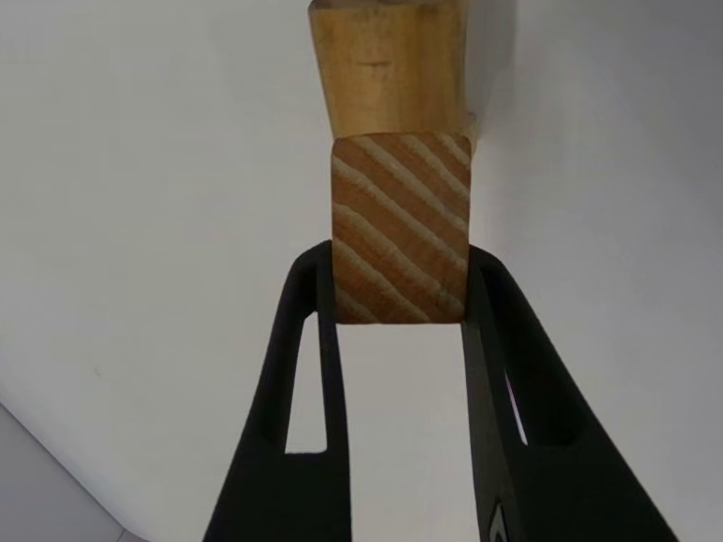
Operator: How long is the striped-grain block at pixel (400, 172)? A rough figure will do.
Robot: 3 centimetres
Operator: Before the grasp: does the striped-grain block at pixel (400, 172) fit within a 4 centimetres grip aperture? Reply YES or NO.
Robot: YES
Operator: How far does the camera sit from the striped-grain block at pixel (400, 172)? A rough figure will do.
Robot: 11 centimetres
